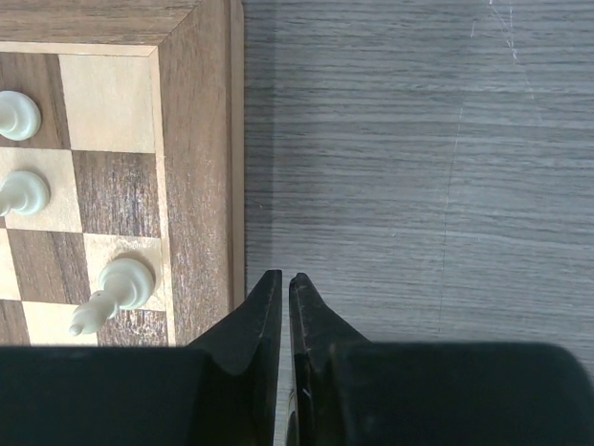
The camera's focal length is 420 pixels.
pixel (202,68) depth value - 0.131 m
pixel (371,111) depth value - 0.155 m
pixel (457,144) depth value - 0.156 m
pixel (424,80) depth value - 0.150 m
pixel (97,183) depth value - 0.145 m
pixel (287,178) depth value - 0.165 m
Euclidean distance pixel (500,108) to pixel (457,144) - 0.019 m
depth to pixel (500,108) - 0.151 m
